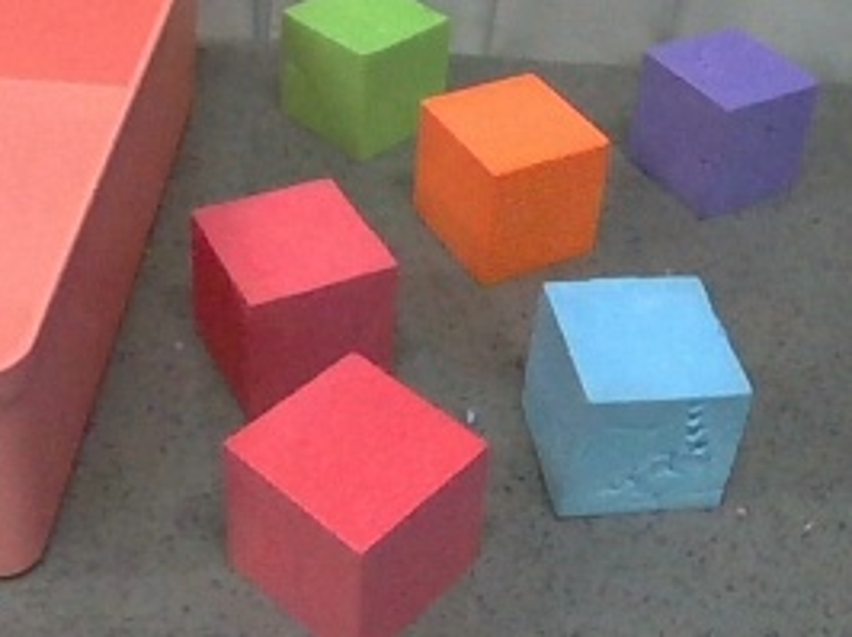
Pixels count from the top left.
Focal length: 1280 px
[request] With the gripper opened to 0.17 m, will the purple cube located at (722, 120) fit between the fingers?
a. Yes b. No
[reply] a.
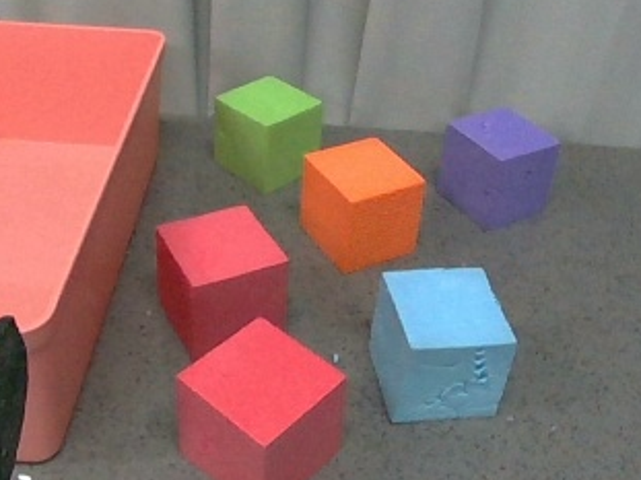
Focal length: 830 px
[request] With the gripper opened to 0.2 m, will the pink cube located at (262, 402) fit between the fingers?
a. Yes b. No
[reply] a.
